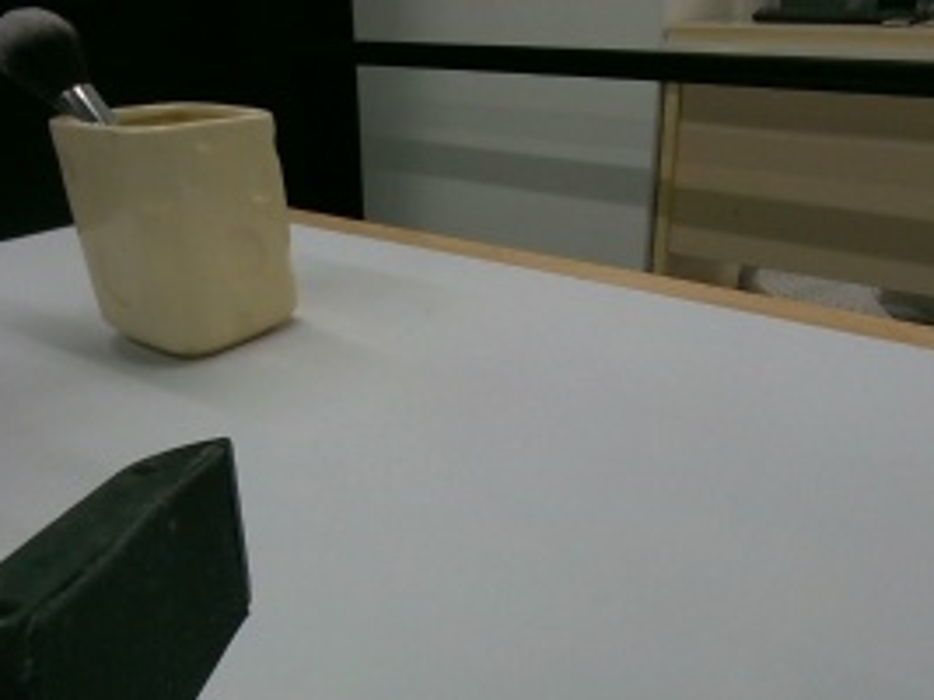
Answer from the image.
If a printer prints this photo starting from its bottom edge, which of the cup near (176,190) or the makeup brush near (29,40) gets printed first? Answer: The cup.
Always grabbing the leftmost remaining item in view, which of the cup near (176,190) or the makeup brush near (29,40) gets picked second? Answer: The cup.
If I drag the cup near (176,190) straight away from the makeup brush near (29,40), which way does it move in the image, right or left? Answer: Right.
